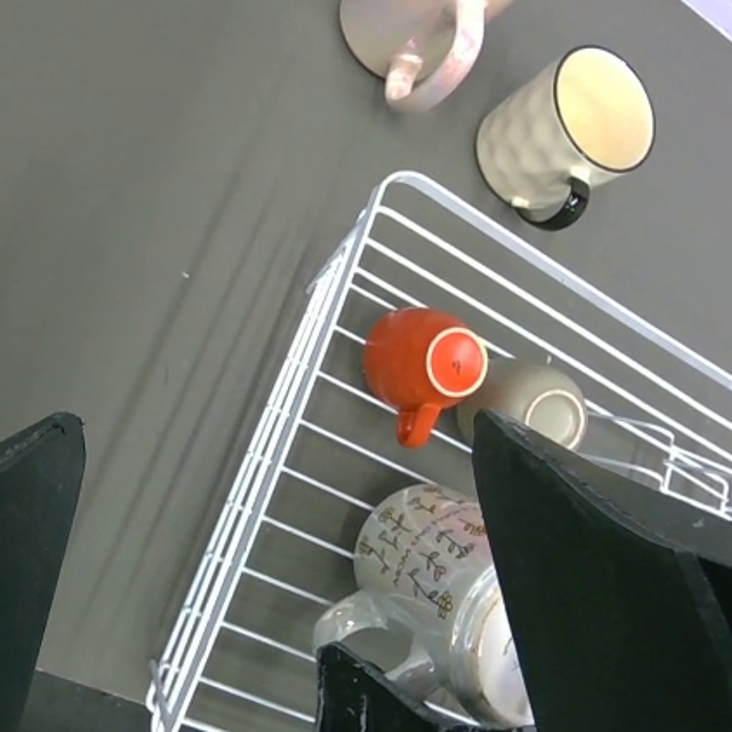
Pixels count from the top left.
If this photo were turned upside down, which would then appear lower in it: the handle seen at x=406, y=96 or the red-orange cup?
the handle

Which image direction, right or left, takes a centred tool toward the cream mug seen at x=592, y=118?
right

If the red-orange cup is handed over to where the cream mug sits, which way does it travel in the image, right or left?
right

